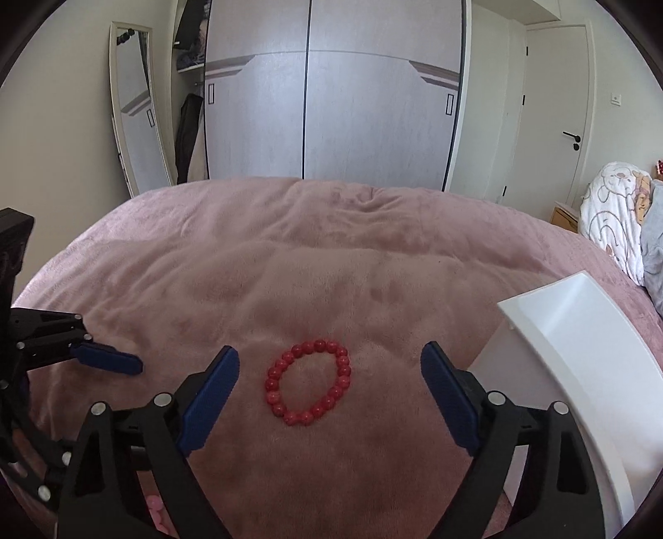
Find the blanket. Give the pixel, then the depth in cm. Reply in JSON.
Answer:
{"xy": [332, 257], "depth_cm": 28.7}

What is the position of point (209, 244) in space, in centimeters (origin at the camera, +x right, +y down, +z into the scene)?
(-15.1, -3.8, 28.9)

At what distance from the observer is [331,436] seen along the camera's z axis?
0.145m

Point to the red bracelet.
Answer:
(309, 382)

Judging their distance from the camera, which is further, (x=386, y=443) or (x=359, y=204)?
(x=359, y=204)

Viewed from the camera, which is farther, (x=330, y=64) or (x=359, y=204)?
(x=330, y=64)

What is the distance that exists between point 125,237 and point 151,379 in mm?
279

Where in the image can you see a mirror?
[137, 108]

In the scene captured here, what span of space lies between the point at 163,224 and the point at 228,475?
35.1cm

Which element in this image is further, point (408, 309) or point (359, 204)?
point (359, 204)

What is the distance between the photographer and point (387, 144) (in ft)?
4.446

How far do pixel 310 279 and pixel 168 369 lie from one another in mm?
159

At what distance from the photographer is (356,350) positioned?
19.8 cm

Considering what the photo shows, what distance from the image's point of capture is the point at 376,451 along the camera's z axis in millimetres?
136

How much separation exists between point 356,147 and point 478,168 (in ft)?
4.474

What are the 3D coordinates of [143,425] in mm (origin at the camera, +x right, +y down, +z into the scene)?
(-57, 45, 51)

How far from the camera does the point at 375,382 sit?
0.578 ft

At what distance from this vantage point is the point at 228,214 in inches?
13.57

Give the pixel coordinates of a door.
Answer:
(555, 104)

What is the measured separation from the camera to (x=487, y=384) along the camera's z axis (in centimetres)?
13.1

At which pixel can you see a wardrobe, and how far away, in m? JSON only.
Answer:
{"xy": [332, 95], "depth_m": 1.188}

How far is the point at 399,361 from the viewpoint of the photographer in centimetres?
19.0
